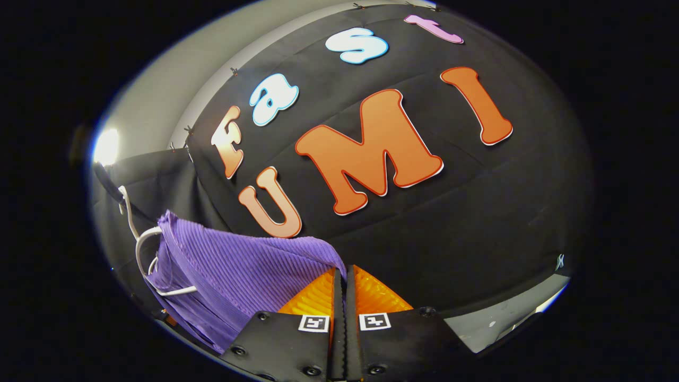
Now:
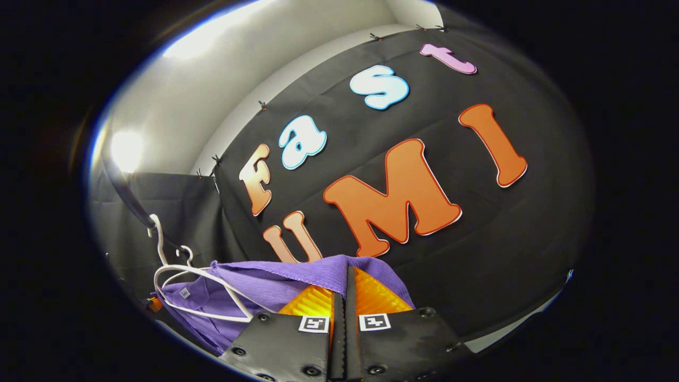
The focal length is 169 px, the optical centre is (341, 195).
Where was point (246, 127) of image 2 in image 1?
[218, 92]
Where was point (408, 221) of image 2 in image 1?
[386, 172]
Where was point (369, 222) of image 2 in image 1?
[344, 173]
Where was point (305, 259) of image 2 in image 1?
[282, 218]
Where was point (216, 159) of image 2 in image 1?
[188, 129]
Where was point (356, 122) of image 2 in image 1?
[330, 75]
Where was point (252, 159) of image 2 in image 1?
[223, 122]
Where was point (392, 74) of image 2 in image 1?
[371, 35]
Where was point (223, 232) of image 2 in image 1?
[200, 203]
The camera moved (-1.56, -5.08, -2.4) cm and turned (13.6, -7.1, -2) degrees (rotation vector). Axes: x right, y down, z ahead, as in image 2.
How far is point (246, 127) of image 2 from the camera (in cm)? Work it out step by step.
Same point in image 1: (218, 92)
Lens distortion: too large to triangulate
Depth by eye ≈ 87.9 cm
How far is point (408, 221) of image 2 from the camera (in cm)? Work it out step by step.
Same point in image 1: (386, 172)
Lens distortion: small
With the camera's turn undone = (386, 172) rotated by (-13.6, 7.1, 2) degrees = (409, 214)
Parallax in y = 214 - 221 = -7 px, too small to triangulate
Depth by eye ≈ 50.4 cm
